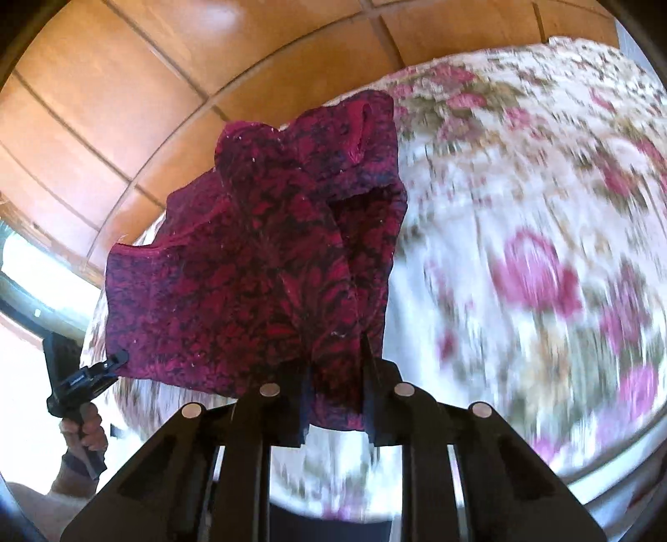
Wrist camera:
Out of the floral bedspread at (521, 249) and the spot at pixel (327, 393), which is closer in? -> The spot at pixel (327, 393).
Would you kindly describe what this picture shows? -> A black gripper holds a dark red patterned cloth over a white floral-print cover, with a tiled surface behind and a hand holding another black device at the left.
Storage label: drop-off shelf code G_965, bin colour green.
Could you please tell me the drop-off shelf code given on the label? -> The drop-off shelf code is G_965.
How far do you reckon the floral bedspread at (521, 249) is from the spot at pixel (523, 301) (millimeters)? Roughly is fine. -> About 38 millimetres.
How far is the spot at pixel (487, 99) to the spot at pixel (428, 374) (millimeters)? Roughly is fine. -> About 343 millimetres.
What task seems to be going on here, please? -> Folding or handling a cloth
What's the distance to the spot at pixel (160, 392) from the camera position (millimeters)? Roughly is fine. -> About 245 millimetres.
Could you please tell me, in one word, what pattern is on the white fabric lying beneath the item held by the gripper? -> Floral
